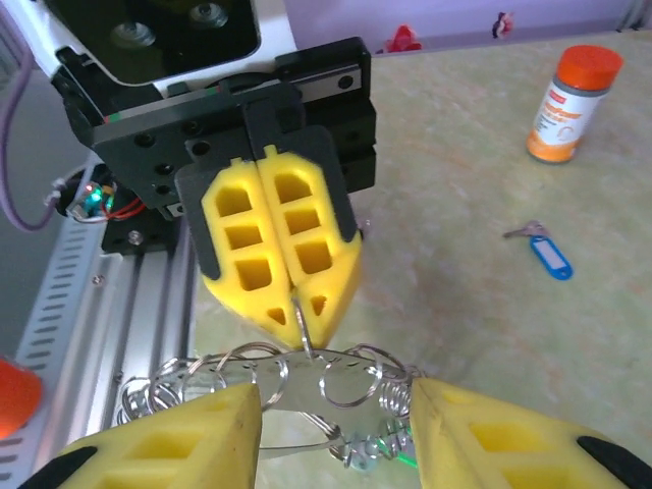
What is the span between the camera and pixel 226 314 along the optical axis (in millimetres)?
334

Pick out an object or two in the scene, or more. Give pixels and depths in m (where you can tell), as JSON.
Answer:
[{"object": "tabletop", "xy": [457, 153], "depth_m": 0.454}, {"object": "keyring", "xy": [308, 343]}, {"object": "blue key", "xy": [550, 257], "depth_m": 0.354}]

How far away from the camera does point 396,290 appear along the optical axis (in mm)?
344

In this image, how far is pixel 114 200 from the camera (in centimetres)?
40.8

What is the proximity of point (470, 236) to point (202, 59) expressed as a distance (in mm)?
319

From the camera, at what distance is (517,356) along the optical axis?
0.996 feet

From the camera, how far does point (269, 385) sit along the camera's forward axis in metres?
0.118

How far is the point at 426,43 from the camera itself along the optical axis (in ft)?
2.258

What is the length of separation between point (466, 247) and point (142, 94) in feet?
1.019

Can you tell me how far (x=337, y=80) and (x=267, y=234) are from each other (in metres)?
0.069

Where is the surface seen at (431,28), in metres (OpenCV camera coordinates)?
(0.175, -0.370, 0.669)

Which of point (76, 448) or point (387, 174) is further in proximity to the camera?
point (387, 174)

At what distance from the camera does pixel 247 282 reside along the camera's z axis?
4.99 inches

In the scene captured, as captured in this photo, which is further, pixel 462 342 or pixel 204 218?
pixel 462 342

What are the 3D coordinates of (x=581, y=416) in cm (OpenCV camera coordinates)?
(17.7, 12.0, 27.6)

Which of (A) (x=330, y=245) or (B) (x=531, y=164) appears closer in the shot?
(A) (x=330, y=245)

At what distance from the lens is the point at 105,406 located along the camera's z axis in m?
0.292

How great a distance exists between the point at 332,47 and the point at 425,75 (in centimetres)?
46.8
